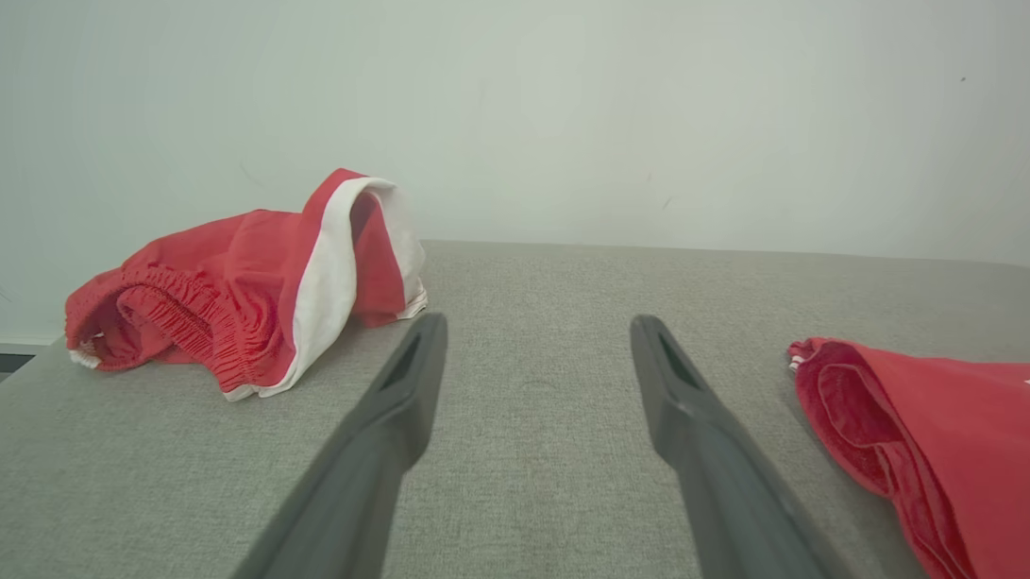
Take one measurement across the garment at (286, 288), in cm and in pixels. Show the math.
Real size ≈ 22.0 cm
Opposite edges: (87, 366), (415, 239)
Size in the image = √((415 - 87)² + (366 - 239)²) = 352 px
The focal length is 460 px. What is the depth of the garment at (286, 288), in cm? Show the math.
Depth = focal length × real size / size in the image = 460 × 22.0 / 352 = 28.8 cm
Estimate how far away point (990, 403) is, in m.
0.223
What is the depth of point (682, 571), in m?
0.192
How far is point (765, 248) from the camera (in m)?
0.701
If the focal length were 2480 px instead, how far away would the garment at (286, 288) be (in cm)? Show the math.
Depth = focal length × real size / size in the image = 2480 × 22.0 / 352 = 155.0 cm
